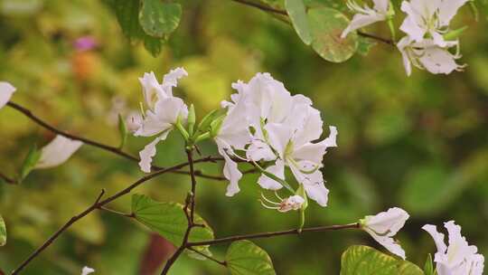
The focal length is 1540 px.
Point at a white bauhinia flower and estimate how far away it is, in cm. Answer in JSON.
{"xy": [232, 141], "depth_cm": 113.8}
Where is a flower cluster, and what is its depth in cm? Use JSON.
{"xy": [248, 131], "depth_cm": 113.0}
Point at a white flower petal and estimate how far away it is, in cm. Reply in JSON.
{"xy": [230, 174], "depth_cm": 115.1}
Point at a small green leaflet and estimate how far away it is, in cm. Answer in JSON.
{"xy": [169, 221], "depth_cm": 123.6}
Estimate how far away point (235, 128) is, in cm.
113.1
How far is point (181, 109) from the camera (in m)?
1.155
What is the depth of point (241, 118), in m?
1.127
